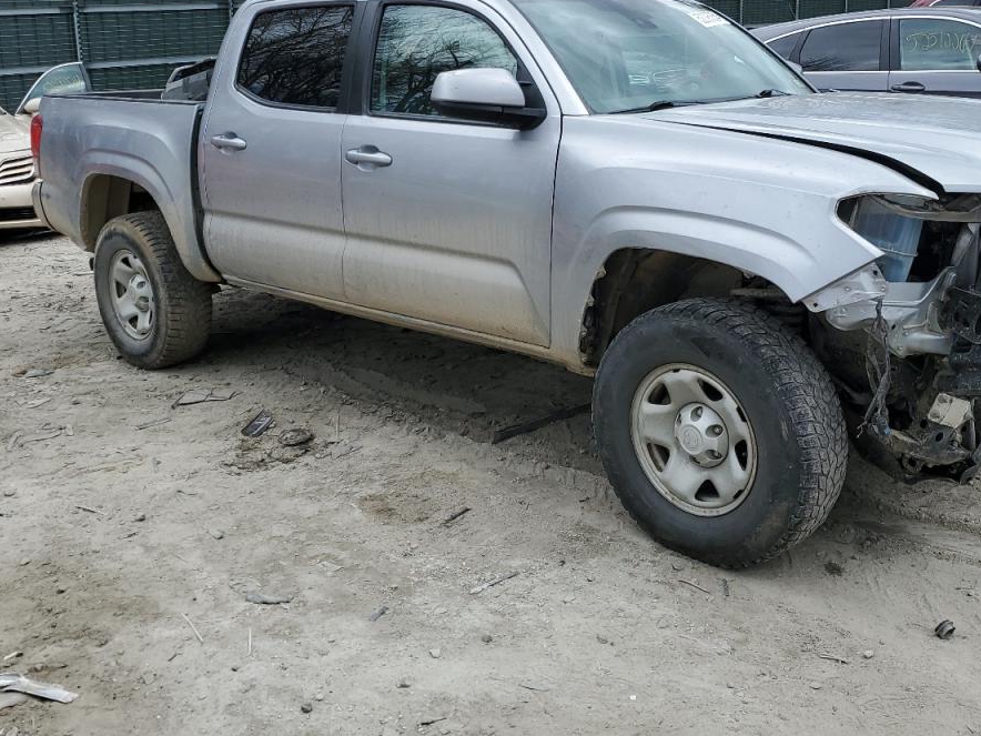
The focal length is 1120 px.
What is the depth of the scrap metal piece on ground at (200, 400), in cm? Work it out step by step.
Edge pixels: (173, 402), (236, 394)
Actual size ≈ 30.8 cm
Size in the image = sqrt((236 - 173)^2 + (402 - 394)^2) = 64 px
Depth = focal length * actual size / size in the image = 1120 * 30.8 / 64 = 539.0 cm
